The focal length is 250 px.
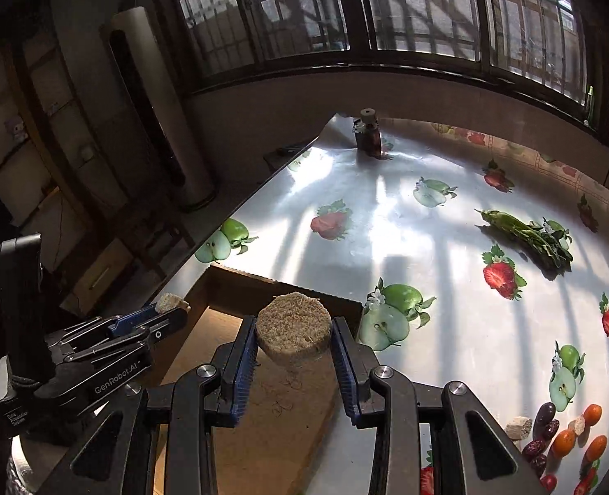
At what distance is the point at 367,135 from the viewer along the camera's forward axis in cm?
49.3

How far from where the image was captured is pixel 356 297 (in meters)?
0.289

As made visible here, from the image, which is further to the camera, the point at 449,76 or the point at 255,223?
the point at 449,76

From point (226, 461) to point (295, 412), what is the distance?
89 millimetres

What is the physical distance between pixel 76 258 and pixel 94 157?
2.381 feet

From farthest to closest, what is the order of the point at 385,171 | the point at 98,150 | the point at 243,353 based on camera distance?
1. the point at 98,150
2. the point at 385,171
3. the point at 243,353

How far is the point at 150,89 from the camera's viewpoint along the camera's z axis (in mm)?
1193

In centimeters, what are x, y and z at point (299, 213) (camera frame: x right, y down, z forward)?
(-0.8, -5.5, 41.3)

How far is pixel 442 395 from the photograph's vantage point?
0.066 meters

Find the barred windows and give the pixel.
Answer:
[378, 14]

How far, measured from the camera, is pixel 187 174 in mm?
1685

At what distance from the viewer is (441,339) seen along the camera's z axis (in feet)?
0.756

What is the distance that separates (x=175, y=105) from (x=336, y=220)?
66.94 inches

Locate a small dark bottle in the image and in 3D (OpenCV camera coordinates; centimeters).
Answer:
(368, 136), at (13.8, -23.9, 49.5)

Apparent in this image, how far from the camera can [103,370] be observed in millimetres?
92

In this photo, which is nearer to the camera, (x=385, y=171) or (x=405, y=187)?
(x=405, y=187)

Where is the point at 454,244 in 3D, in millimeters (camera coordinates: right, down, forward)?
(212, -6, 313)

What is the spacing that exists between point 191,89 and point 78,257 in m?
1.493

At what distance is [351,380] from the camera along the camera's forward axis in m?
0.075
